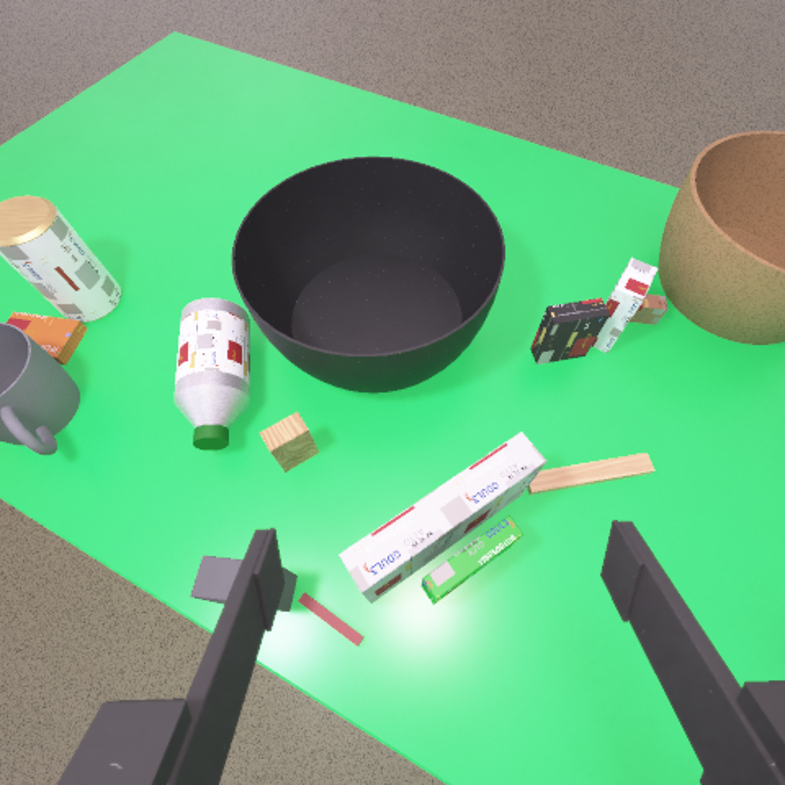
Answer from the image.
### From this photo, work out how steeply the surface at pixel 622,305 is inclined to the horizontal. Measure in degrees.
90 degrees

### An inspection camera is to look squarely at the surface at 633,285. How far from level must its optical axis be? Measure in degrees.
88 degrees

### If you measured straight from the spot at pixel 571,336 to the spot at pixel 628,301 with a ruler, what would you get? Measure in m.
0.06 m

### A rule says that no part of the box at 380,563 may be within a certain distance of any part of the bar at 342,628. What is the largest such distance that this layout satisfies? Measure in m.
0.02 m

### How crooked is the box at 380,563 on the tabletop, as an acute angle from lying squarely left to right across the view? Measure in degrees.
33 degrees

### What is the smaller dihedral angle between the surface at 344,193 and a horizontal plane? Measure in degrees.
83 degrees

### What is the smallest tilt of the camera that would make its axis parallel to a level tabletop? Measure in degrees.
61 degrees

